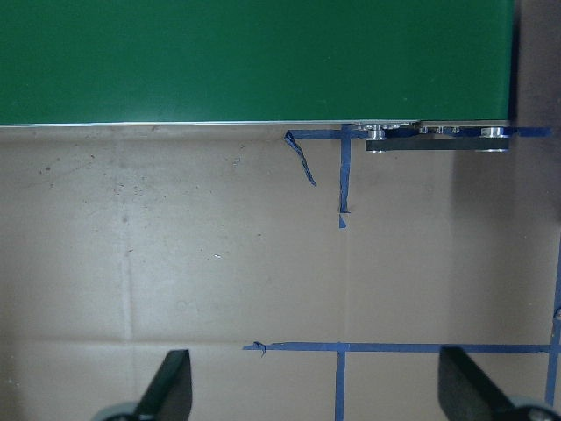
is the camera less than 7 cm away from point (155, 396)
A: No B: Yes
A
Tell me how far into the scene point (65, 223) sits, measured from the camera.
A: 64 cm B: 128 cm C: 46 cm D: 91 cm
C
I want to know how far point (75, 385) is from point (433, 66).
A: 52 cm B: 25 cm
A
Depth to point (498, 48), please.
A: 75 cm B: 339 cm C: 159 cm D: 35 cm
D
